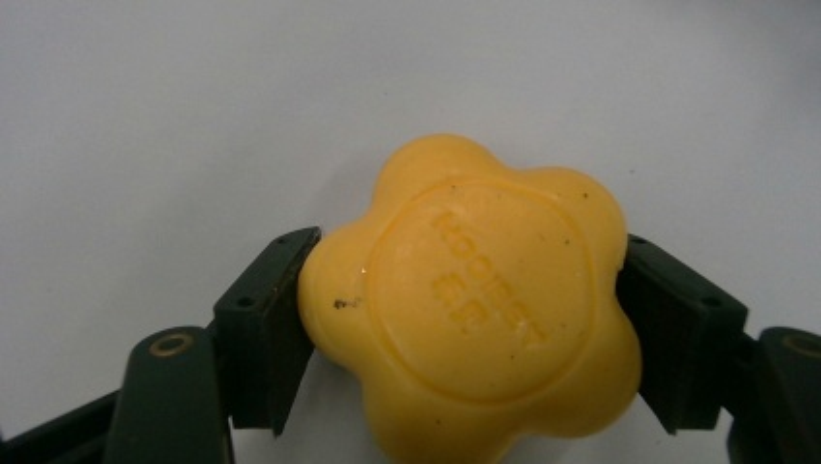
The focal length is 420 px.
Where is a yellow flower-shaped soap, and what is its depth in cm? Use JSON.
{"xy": [459, 304], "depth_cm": 6.5}
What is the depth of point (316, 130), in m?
0.119
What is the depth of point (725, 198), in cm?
11.2
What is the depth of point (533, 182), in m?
0.072
